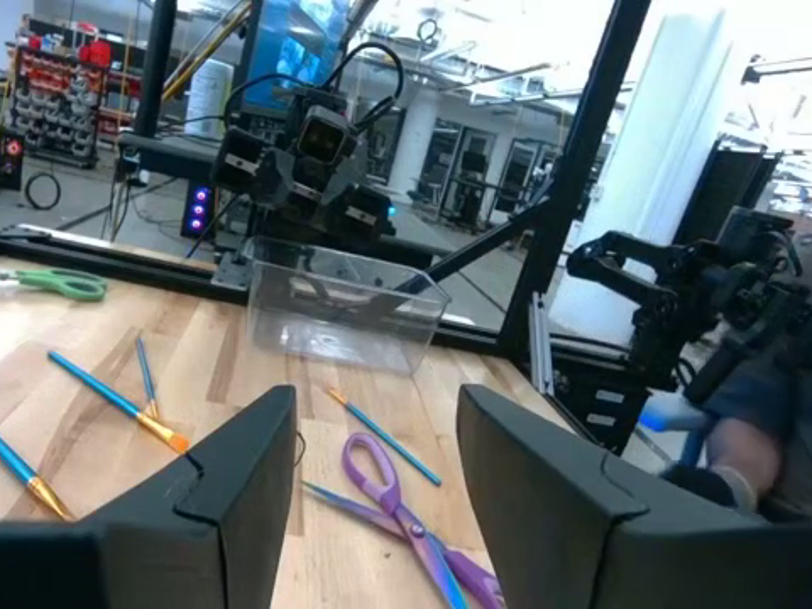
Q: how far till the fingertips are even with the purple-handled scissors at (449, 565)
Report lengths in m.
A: 0.182 m
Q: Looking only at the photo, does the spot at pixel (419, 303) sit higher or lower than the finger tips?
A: Higher
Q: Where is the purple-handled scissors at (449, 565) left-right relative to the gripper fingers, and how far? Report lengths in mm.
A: Right by 67 mm
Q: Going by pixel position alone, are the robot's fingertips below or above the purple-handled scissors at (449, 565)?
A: Above
